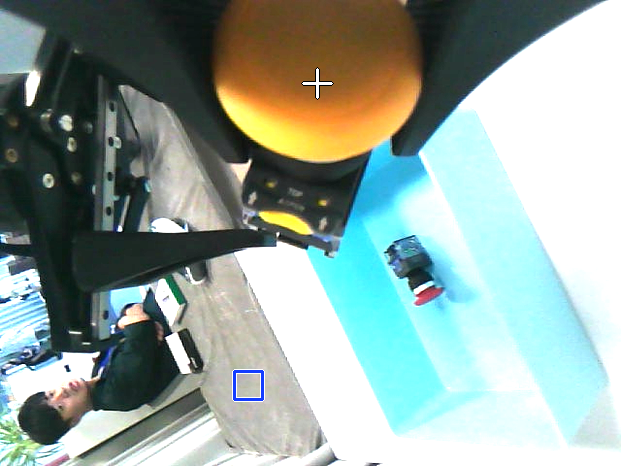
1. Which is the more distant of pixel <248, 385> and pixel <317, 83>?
Pixel <248, 385>.
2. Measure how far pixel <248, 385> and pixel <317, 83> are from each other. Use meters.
~1.21 meters.
